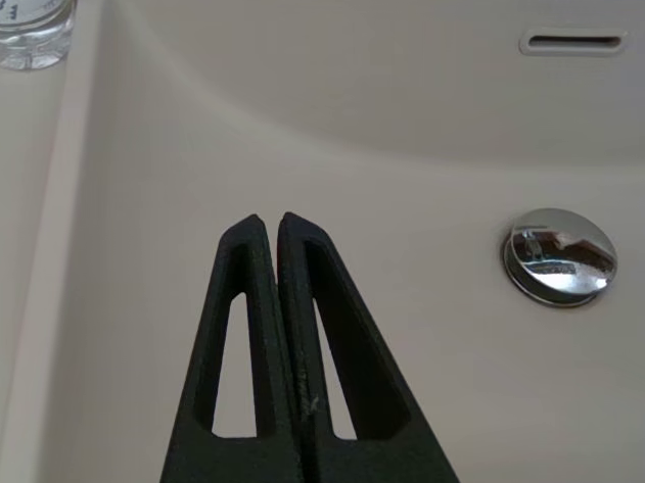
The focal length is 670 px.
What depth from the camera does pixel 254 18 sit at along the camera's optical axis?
425 millimetres

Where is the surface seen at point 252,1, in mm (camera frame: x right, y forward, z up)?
(-45, 419, 151)

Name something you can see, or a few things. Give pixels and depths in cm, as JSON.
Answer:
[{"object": "chrome drain plug", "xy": [558, 257], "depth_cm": 46.2}]

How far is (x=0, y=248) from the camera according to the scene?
1.130ft

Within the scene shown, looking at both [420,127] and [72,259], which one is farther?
[420,127]

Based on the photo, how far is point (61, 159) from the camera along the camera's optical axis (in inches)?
11.69

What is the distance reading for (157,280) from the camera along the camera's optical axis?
35.8cm

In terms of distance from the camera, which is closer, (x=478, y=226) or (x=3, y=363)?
(x=3, y=363)

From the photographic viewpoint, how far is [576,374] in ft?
1.395

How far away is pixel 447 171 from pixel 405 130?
0.047 metres

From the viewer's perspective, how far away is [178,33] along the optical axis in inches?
16.67

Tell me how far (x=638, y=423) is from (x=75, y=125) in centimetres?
35.6

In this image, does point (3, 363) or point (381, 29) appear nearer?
point (3, 363)

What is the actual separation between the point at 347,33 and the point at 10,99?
22.2cm

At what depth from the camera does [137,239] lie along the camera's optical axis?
13.74 inches

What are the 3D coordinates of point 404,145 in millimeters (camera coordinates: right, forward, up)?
(56, 498, 69)

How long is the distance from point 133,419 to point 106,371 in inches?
1.35

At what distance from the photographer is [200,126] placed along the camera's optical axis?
17.56 inches
